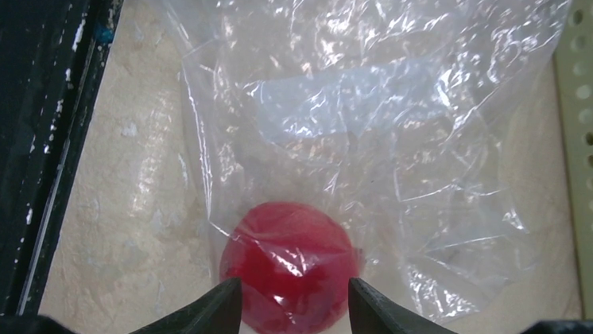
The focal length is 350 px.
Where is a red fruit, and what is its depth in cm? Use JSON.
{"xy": [290, 257], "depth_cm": 15.7}
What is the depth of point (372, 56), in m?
0.220
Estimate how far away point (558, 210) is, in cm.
24.6
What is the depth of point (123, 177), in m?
0.216
